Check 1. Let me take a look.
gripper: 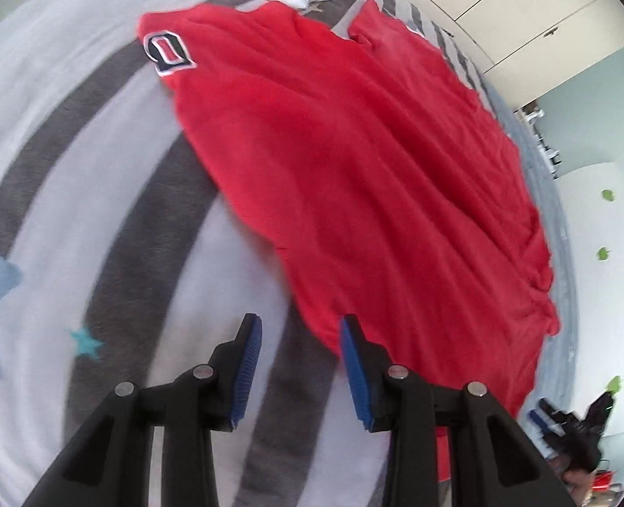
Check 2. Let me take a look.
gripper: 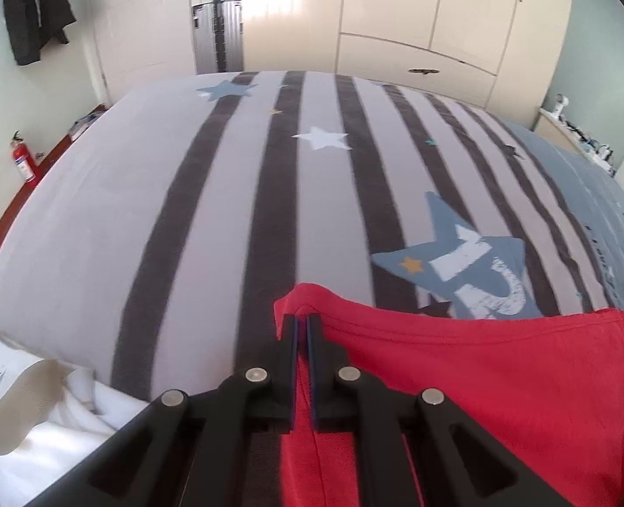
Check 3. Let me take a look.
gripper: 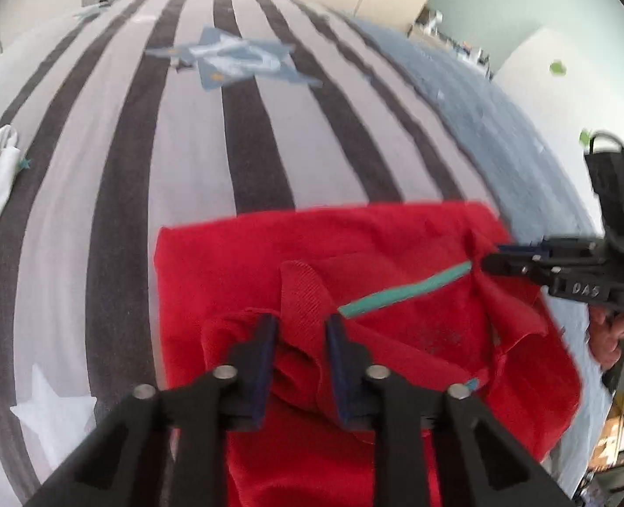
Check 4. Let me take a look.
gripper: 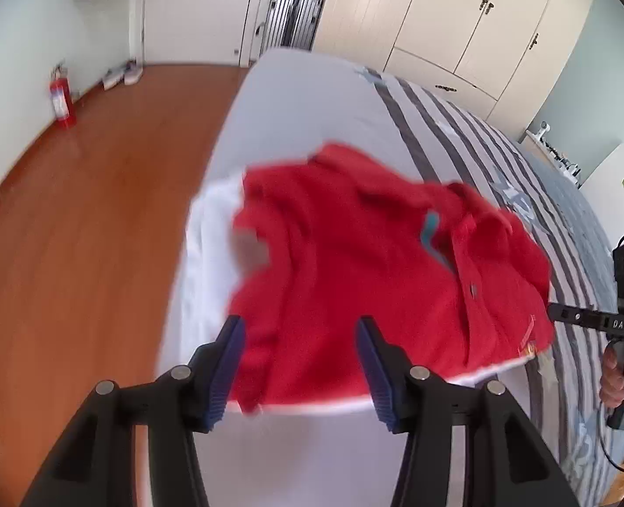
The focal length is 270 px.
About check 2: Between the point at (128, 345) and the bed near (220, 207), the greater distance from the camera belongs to the bed near (220, 207).
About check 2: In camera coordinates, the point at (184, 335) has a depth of 17.7 cm.
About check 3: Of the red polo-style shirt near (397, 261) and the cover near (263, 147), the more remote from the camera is the cover.
